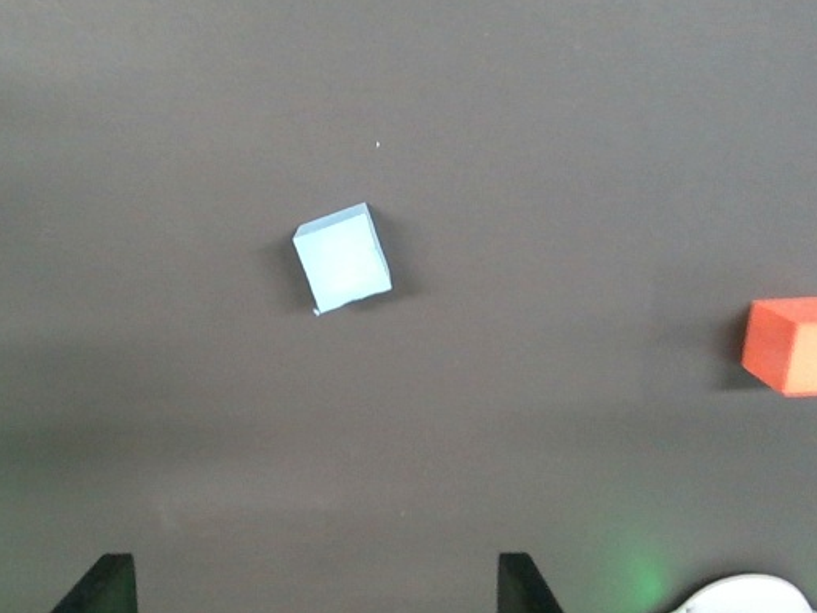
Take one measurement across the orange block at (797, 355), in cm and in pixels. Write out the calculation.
True span ≈ 8.1 cm
Edge pixels: (797, 299), (797, 395)
Apparent span = 395 - 299 = 96 px
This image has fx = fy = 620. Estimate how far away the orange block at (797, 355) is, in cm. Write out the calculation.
Distance from the camera = focal length · true span / apparent span = 620 · 8.1 / 96 = 52.3 cm
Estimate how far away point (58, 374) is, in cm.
57.0
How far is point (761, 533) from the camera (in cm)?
62.0
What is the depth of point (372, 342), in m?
0.553
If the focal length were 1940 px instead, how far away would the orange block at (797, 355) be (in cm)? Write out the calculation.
Distance from the camera = focal length · true span / apparent span = 1940 · 8.1 / 96 = 163.7 cm
